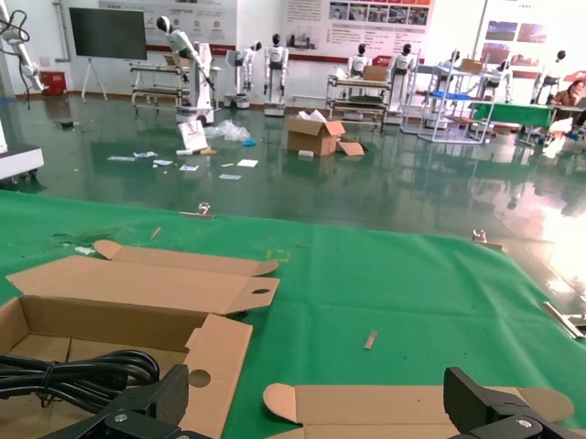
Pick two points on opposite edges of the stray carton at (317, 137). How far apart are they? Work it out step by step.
Actual size ≈ 56.6 cm
Endpoints: (288, 134), (337, 139)
Size in pixels = √((337 - 288)² + (139 - 134)²) = 49 px
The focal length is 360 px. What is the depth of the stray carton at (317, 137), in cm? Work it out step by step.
Depth = focal length · actual size / size in pixels = 360 · 56.6 / 49 = 415.8 cm
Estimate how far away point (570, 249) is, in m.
2.52
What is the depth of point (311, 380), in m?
0.38
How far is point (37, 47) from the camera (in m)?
5.61
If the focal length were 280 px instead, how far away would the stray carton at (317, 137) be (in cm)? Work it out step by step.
Depth = focal length · actual size / size in pixels = 280 · 56.6 / 49 = 323.4 cm
